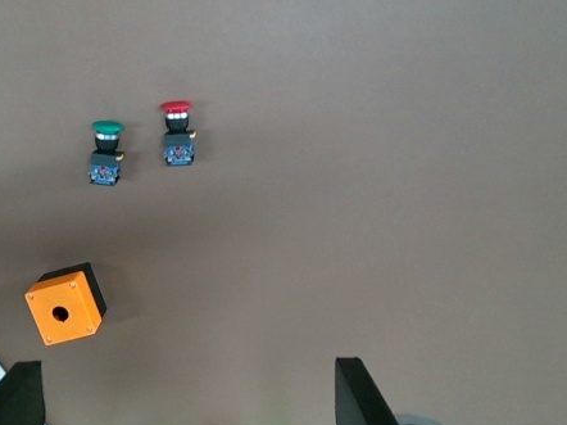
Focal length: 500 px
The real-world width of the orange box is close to 9.0 cm.
